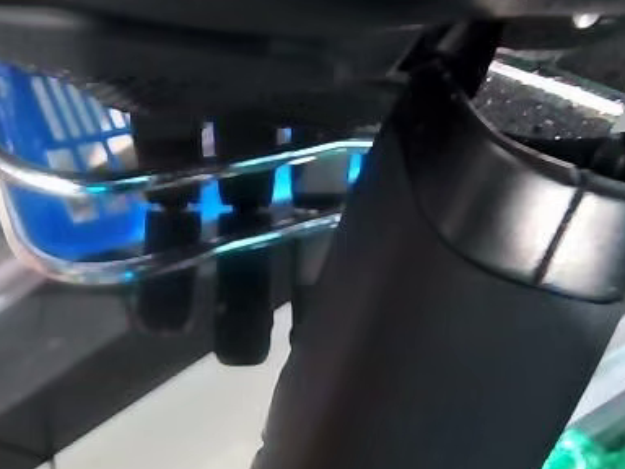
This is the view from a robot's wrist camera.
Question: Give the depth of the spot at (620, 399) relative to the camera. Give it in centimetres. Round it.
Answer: The spot at (620, 399) sits about 37 centimetres away.

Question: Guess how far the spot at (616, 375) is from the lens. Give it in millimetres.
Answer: 366 millimetres, roughly.

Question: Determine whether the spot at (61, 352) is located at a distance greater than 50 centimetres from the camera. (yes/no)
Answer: Yes.

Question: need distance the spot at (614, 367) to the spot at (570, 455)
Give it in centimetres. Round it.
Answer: 7 centimetres

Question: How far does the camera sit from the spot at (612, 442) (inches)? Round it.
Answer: 16 inches or so.

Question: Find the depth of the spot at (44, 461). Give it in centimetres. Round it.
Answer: Close to 78 centimetres.

